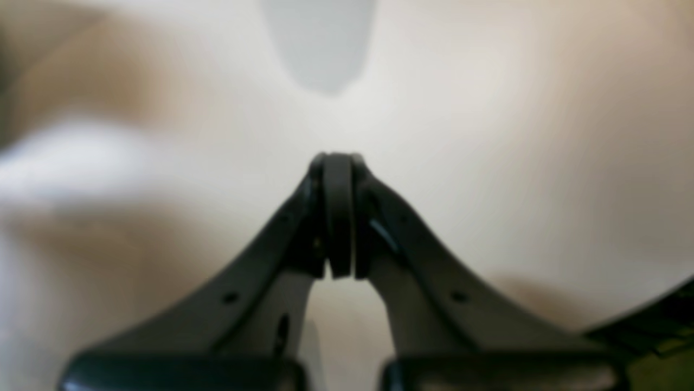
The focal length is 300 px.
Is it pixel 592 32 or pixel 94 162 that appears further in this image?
pixel 592 32

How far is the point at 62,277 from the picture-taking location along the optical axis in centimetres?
18.8

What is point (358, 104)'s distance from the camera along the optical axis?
239 millimetres

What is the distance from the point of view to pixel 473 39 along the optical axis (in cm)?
26.6

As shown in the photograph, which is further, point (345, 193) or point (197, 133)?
point (197, 133)

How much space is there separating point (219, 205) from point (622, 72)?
385 mm

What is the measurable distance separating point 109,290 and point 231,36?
203mm

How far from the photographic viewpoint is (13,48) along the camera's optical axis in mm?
213

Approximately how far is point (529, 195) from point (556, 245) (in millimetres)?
45

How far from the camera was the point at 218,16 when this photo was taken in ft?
0.784

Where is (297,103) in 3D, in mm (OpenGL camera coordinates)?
(-39, 72, -232)

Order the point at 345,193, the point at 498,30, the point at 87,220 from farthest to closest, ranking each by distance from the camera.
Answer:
the point at 498,30
the point at 87,220
the point at 345,193

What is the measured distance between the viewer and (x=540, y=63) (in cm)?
27.1

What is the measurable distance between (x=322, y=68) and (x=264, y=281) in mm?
215

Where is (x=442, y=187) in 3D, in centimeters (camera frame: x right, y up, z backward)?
(7.4, 0.7, -23.3)

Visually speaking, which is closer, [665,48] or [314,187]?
[314,187]

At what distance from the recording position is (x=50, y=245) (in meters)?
0.191

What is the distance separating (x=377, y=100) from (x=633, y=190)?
238 millimetres

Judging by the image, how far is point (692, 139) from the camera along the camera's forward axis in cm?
27.9

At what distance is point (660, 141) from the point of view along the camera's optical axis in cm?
27.3

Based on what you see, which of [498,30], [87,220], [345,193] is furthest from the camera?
[498,30]

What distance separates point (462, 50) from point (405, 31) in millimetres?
54

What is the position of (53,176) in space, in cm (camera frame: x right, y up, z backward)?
(-20.0, 1.3, -19.9)
